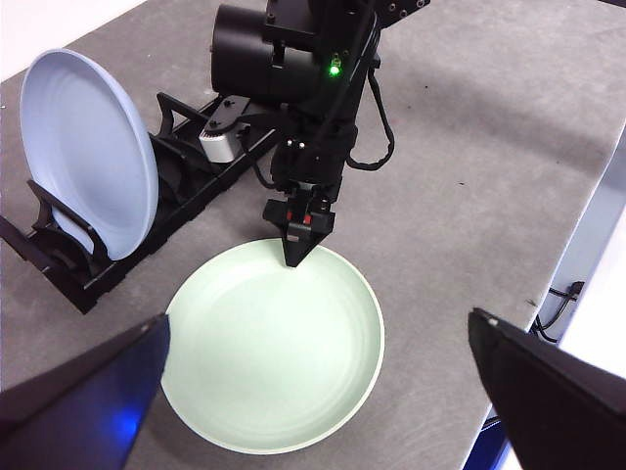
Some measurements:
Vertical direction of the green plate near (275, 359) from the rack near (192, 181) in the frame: down
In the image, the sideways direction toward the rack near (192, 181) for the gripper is left.
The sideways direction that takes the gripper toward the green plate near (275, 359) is left.
